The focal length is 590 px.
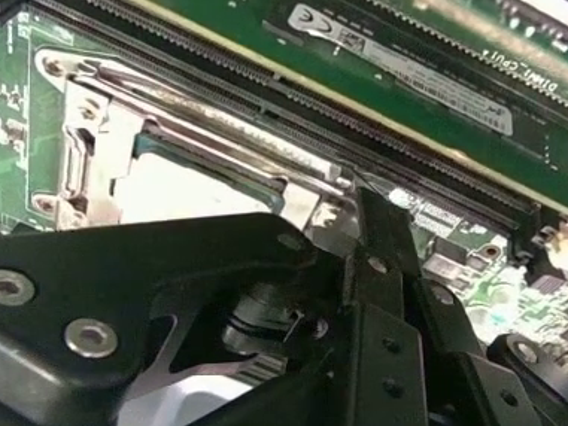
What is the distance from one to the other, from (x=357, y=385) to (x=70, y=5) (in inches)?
4.42

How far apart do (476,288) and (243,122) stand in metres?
0.086

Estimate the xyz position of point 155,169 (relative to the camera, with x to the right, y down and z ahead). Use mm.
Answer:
(-35, -12, 167)

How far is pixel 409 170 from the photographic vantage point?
14.7 cm

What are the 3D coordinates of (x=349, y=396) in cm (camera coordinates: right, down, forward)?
(0.9, 2.5, 7.7)

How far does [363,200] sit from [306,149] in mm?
21

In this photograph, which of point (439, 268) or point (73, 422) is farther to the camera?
point (439, 268)

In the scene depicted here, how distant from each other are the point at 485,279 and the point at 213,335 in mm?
94

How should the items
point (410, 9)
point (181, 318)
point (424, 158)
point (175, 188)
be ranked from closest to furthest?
1. point (181, 318)
2. point (410, 9)
3. point (424, 158)
4. point (175, 188)

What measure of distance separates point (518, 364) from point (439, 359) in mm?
20

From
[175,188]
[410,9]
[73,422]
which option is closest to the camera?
[73,422]

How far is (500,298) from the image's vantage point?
0.567 ft

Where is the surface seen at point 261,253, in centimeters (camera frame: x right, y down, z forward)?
(-0.4, 0.8, 11.2)

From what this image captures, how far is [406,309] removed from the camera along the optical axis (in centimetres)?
12.2

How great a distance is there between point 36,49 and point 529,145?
0.123 metres

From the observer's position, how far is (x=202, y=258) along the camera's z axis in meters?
0.101

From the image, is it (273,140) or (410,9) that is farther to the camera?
(273,140)

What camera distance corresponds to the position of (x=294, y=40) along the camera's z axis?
109mm

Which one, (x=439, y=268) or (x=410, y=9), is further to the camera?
(x=439, y=268)

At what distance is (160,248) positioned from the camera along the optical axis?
9.8cm

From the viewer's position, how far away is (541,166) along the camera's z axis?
0.112 metres

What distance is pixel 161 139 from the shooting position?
0.164 metres

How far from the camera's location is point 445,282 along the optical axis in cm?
17.3
